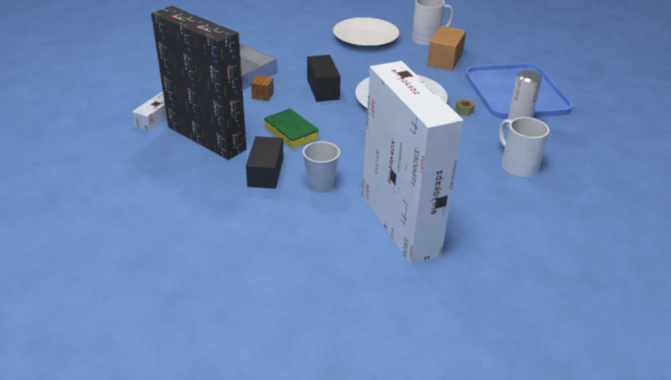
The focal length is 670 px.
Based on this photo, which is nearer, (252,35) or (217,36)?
(217,36)

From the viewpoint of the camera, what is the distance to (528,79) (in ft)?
4.669

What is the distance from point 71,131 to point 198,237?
47.5 cm

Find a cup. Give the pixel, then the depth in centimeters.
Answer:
(320, 170), 126.7 centimeters

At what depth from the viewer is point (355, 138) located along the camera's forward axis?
4.822 ft

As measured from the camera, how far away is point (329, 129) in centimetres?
149.5

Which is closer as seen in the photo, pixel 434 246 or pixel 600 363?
pixel 600 363

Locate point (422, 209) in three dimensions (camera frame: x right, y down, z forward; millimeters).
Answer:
(141, 31, 1084)

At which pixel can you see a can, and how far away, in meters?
(525, 94), 1.441 meters

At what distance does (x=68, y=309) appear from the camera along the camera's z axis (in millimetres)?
1055

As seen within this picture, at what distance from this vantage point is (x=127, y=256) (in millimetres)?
1154

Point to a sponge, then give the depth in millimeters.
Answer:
[291, 128], 1446 millimeters

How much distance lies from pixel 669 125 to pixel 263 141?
93.8 cm

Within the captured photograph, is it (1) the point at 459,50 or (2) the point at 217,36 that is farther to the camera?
(1) the point at 459,50

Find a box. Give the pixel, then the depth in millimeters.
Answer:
(201,80), 1318 millimeters

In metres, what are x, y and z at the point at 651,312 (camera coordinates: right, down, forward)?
(0.512, 0.198, 1.081)

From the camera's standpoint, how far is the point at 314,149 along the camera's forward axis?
131.0cm

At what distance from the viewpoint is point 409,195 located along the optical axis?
43.23 inches

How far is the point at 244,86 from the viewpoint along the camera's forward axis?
1626mm

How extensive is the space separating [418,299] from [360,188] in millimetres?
308

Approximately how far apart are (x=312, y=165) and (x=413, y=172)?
0.857 ft
